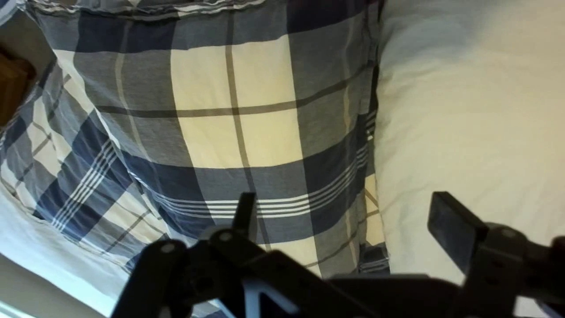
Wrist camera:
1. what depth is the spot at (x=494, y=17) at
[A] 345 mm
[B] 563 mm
A
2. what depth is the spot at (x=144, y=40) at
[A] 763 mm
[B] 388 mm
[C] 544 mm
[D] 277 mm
B
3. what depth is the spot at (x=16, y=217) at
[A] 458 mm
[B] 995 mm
B
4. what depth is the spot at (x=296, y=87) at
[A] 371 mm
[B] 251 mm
A
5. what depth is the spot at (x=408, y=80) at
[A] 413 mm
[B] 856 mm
A
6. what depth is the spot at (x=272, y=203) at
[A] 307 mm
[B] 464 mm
B
